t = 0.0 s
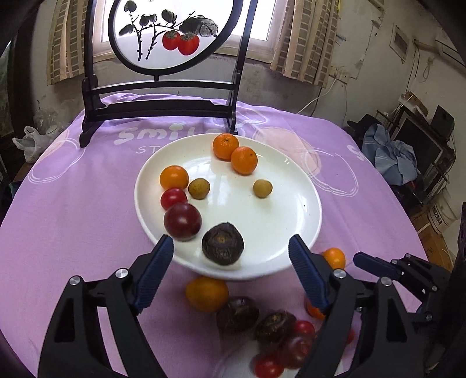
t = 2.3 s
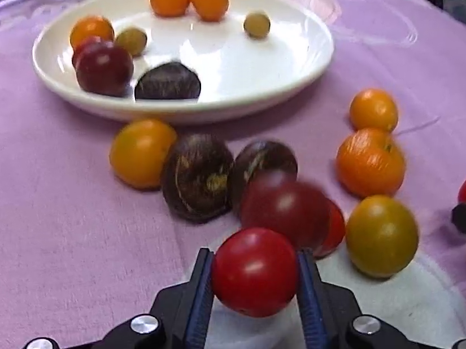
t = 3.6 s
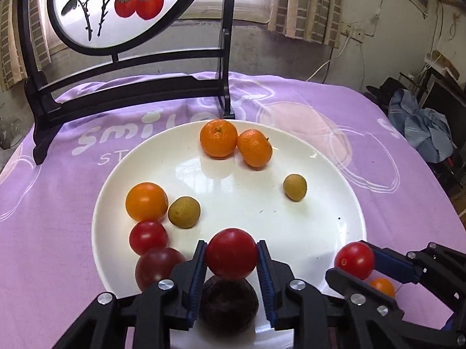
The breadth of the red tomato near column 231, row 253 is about 0.028 metres.
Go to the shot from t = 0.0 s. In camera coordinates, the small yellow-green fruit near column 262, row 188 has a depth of 0.249 metres.
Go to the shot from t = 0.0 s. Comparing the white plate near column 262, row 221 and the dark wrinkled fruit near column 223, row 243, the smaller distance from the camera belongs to the dark wrinkled fruit.
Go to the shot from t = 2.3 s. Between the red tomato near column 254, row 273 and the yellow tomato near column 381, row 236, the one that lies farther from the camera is the yellow tomato.
